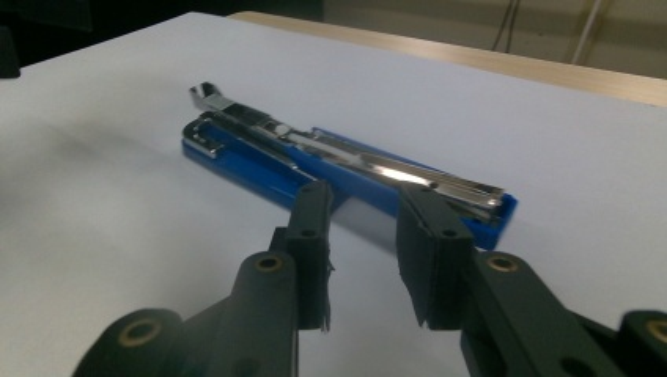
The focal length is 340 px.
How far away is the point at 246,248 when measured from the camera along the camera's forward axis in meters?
0.176

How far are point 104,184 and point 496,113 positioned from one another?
278 mm

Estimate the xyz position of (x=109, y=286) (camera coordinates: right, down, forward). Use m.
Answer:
(-0.109, 0.048, 0.166)

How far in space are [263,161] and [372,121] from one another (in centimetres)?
9.4

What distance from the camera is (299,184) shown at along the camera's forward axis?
7.53 inches

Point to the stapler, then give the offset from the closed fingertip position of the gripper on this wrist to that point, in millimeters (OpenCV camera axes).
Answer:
(346, 161), offset (-2, -20, 58)

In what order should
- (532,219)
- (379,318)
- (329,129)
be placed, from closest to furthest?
(379,318) → (532,219) → (329,129)

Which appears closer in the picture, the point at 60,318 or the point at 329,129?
the point at 60,318

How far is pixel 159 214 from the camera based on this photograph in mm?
201

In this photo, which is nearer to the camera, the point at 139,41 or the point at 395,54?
the point at 395,54

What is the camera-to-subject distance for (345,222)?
0.603 feet

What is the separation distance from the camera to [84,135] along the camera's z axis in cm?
27.8

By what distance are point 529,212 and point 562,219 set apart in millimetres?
15

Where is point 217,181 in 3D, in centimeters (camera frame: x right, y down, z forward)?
(-7.4, -0.4, 21.9)

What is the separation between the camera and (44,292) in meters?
0.167

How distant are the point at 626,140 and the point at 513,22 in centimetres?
121.1

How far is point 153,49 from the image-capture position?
1.394 ft

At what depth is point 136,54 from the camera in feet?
1.369
